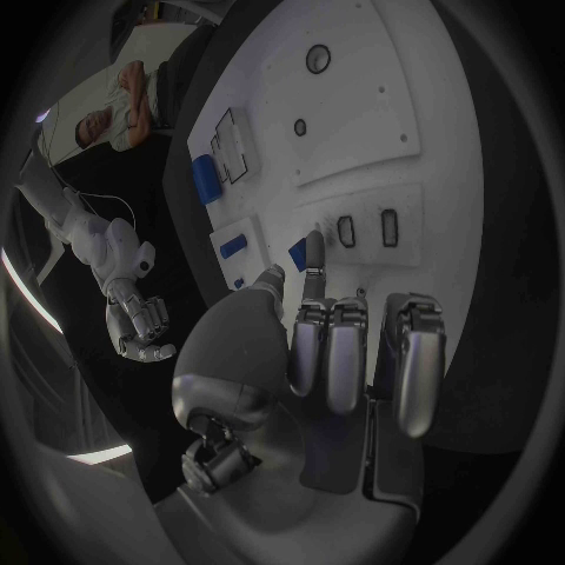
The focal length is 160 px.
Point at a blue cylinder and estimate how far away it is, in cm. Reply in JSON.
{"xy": [208, 187], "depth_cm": 20.7}
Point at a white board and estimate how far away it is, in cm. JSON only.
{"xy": [365, 208], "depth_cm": 10.9}
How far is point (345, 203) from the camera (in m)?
0.117
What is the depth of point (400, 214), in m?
0.093
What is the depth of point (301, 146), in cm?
11.8
